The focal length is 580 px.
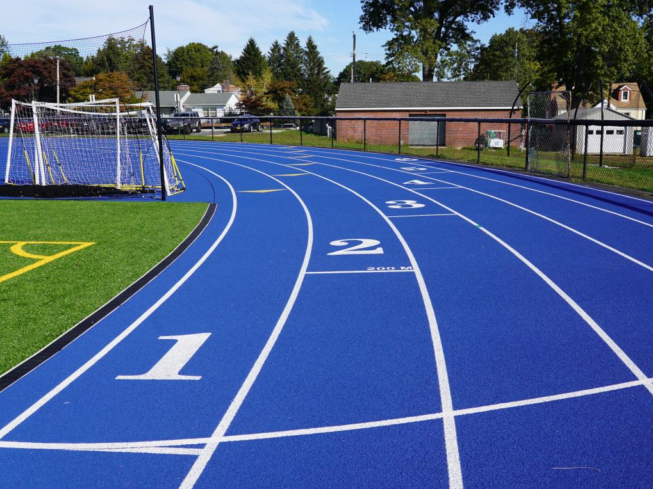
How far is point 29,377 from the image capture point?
5.68 m

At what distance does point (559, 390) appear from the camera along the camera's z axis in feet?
17.3

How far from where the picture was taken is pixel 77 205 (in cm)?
1572

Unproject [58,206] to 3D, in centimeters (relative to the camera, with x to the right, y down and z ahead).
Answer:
(-711, -102, 1550)

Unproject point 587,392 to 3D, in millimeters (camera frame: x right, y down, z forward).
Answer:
(2382, 1342, 5241)

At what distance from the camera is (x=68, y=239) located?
11584 mm

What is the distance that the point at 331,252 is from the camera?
10482mm

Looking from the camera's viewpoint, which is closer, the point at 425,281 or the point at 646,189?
the point at 425,281

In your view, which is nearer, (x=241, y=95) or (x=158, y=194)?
(x=158, y=194)

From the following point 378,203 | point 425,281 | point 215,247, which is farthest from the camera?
point 378,203

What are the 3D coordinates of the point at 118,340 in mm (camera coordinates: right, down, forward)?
(-2347, 1081, 6621)

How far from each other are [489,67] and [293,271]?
70.6m

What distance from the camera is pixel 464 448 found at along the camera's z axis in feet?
14.6

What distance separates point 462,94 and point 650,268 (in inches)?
1392

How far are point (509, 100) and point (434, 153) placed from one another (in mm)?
11977

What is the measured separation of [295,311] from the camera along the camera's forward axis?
24.5 feet

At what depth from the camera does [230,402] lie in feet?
17.1

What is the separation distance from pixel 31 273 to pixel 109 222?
437 centimetres

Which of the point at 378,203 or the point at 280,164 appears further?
the point at 280,164

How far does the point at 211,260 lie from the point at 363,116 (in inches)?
1341

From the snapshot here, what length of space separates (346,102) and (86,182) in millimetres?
25893

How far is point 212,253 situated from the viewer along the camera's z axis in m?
10.7

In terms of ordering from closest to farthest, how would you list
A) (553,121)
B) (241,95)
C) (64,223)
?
(64,223)
(553,121)
(241,95)
